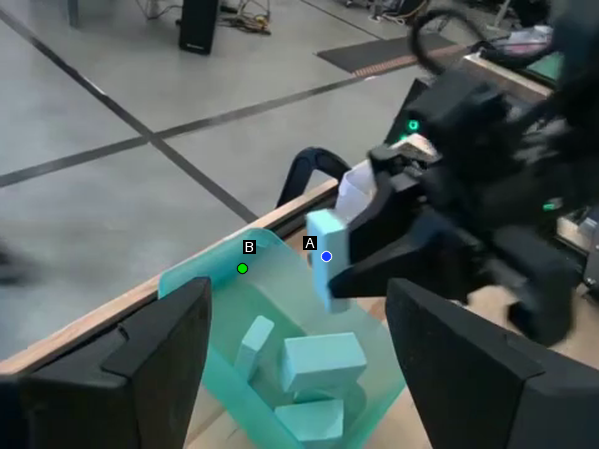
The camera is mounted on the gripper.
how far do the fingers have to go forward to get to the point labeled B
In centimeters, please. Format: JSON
{"answer_cm": 26.8}

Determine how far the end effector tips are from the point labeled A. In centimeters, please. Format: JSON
{"answer_cm": 13.9}

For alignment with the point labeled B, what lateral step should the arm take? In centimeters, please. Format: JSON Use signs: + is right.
{"right_cm": -3.8}

